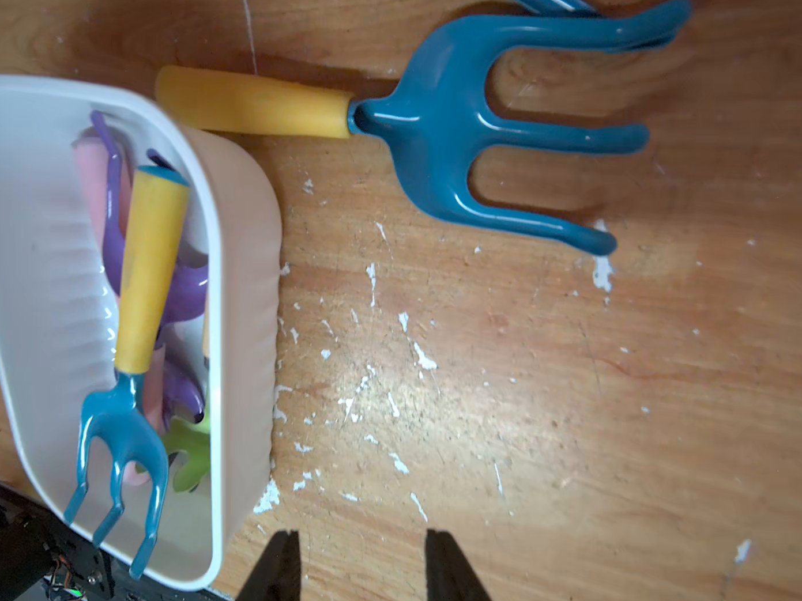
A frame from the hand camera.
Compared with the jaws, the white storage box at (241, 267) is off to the left.
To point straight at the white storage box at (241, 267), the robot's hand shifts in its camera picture up.
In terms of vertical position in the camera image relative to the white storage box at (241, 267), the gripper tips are further down.
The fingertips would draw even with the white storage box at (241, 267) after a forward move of 10.3 cm.
